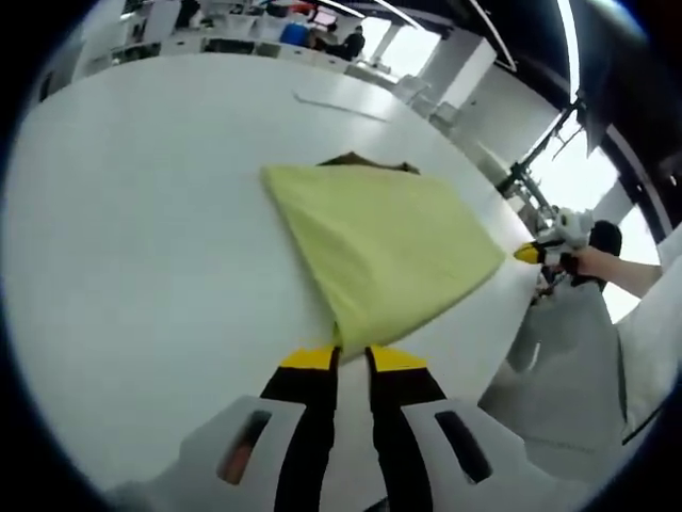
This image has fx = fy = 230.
Straight-line distance, the yellow-green garment seen at (384, 240) to the spot at pixel (345, 107): 0.44 meters.
Straight-line distance, the spot at pixel (465, 80) to the spot at pixel (448, 352): 4.82 meters.
Straight-line distance, the spot at pixel (520, 364) to the spot at pixel (403, 419): 0.32 meters.
Straight-line distance, the spot at pixel (419, 248) to the spot at pixel (199, 108): 0.38 meters.
